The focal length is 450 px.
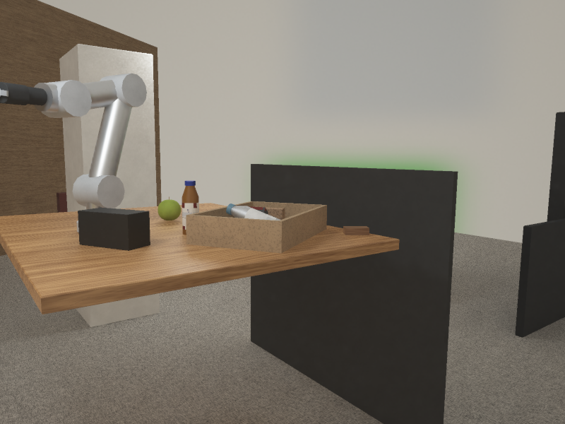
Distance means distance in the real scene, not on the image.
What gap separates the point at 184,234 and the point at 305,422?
2.885 feet

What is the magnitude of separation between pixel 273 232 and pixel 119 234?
1.200 feet

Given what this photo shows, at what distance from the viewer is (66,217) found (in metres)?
1.599

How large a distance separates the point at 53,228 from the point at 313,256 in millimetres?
829

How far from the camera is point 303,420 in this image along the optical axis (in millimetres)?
1656

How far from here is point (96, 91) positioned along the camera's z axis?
4.123ft

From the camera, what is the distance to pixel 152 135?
2610 millimetres

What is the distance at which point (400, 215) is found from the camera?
1511mm

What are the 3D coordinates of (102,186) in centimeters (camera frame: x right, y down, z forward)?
(-50.3, -7.2, 125.0)

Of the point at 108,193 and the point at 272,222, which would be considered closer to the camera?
the point at 272,222

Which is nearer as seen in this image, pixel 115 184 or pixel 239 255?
pixel 239 255

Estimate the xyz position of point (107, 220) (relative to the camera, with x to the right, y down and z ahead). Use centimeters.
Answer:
(-41.9, 1.9, 107.1)

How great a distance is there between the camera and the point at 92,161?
129.0 centimetres

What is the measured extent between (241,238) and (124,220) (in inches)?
10.92

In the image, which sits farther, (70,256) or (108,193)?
(108,193)

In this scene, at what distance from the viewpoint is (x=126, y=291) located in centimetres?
79.3

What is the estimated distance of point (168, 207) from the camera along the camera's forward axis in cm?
150.2

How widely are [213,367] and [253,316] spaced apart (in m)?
0.353

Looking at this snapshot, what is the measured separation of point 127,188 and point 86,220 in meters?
1.518

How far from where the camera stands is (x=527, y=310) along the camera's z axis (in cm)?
241.9

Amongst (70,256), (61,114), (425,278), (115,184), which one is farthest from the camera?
(425,278)

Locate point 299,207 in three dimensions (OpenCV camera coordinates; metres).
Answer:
(0.052, -0.014, 1.406)

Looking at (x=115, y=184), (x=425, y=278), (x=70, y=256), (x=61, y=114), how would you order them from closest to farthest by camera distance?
(x=70, y=256) < (x=61, y=114) < (x=115, y=184) < (x=425, y=278)
